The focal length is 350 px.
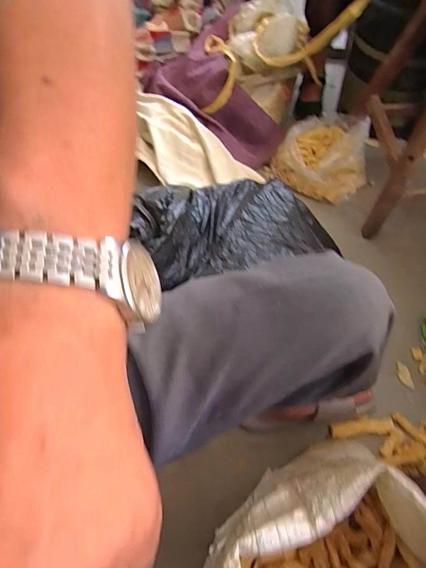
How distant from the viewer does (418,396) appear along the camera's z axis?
0.716 metres

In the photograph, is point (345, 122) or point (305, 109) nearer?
point (345, 122)

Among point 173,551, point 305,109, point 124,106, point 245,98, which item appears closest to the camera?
point 124,106

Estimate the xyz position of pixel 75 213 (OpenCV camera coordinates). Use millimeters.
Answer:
(-55, -28, 141)

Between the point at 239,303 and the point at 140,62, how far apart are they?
51.78 inches

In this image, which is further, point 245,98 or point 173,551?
point 245,98

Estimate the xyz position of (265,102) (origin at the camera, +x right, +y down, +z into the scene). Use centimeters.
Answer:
(15.8, -54.2, 104.4)

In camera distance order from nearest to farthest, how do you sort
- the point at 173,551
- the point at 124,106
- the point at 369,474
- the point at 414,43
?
the point at 124,106
the point at 369,474
the point at 173,551
the point at 414,43

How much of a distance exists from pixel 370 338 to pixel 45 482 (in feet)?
0.890

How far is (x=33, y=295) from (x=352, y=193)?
994 mm

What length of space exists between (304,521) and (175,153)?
885 millimetres

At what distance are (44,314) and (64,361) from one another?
19 mm

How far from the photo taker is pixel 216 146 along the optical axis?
3.234 ft

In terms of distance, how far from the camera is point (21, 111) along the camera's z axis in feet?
0.475

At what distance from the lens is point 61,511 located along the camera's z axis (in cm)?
11.2

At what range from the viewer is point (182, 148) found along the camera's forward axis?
95.4 centimetres

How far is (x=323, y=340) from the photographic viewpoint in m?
0.303

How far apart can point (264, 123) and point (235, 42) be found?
0.816 feet

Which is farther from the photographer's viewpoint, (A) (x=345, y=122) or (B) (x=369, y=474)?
(A) (x=345, y=122)

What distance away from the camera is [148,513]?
131mm

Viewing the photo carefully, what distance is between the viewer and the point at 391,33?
86.8 cm

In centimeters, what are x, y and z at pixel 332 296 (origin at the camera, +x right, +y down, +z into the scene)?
(10.3, 1.1, 30.0)

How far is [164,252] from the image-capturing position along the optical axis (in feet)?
2.109
